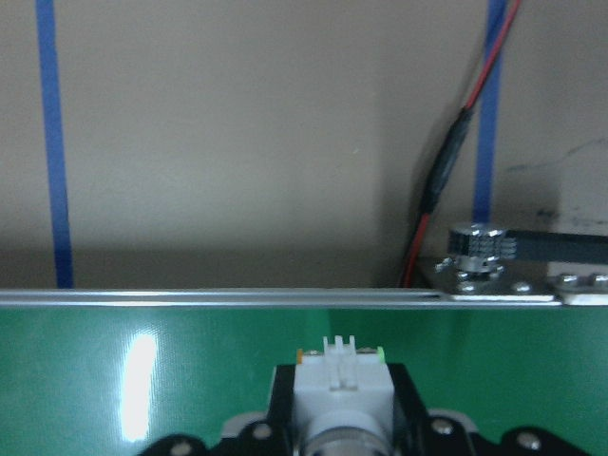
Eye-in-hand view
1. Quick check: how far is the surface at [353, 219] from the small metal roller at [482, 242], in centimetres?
Going straight from the surface at [353, 219] to the small metal roller at [482, 242] covers 7.7 cm.
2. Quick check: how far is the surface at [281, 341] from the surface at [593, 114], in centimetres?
Going straight from the surface at [281, 341] to the surface at [593, 114] covers 22.8 cm.
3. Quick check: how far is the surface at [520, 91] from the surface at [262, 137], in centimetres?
Going straight from the surface at [520, 91] to the surface at [262, 137] covers 15.6 cm.
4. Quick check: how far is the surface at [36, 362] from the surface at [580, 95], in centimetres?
Going straight from the surface at [36, 362] to the surface at [580, 95] covers 33.6 cm.
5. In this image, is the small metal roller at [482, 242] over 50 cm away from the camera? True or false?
False
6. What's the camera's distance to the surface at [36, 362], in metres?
The surface at [36, 362] sits 0.218 m from the camera.
